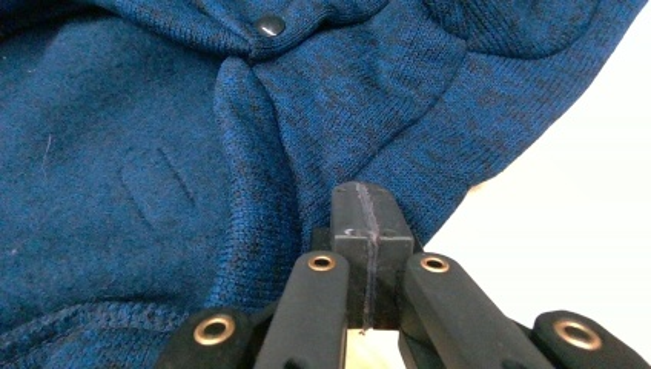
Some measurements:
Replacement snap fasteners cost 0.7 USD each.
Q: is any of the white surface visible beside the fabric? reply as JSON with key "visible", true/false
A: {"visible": true}
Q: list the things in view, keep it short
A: blue knit garment, snap button, black gripper, white surface
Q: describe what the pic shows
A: A black gripper with brass-coloured pivots is up against a blue knit garment with a snap button, lying on a white surface.
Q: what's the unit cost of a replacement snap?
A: 0.7 USD
Q: distance between the dark snap button seen at <270, 26> and the spot at <189, 283>, in cm? No need to be exact.
A: 12 centimeters
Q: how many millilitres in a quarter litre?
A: 250 ml
Q: Can you tell me which is farther away, the spot at <263, 339> or the knit seen at <154, 154>?
A: the knit seen at <154, 154>
